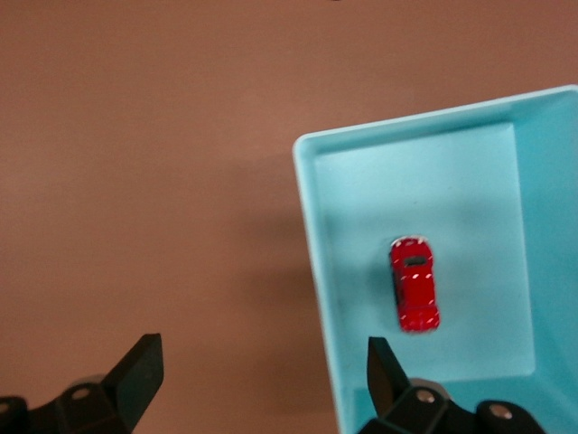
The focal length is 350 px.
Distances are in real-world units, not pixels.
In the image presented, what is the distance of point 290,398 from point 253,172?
0.293 meters

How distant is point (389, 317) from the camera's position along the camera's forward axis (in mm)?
419

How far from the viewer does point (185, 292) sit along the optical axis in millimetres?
450

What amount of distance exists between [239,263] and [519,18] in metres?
0.409

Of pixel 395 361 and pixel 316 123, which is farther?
pixel 316 123

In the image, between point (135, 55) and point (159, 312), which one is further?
point (159, 312)

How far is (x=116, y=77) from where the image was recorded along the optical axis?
426mm

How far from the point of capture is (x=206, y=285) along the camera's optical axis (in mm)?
445

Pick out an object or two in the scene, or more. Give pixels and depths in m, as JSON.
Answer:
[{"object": "toy", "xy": [414, 285], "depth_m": 0.367}, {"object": "box", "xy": [312, 235], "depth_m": 0.322}]

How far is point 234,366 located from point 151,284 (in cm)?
15.3

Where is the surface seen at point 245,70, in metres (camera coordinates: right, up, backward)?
(-0.054, 0.172, -0.406)

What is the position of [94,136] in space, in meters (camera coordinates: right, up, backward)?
(-0.249, 0.103, -0.439)

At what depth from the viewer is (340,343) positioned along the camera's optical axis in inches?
15.83

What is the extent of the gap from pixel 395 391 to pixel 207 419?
44.2cm

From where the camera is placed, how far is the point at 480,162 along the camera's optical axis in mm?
385

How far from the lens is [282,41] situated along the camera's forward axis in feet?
1.299

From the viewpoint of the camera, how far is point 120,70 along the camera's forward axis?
1.393ft
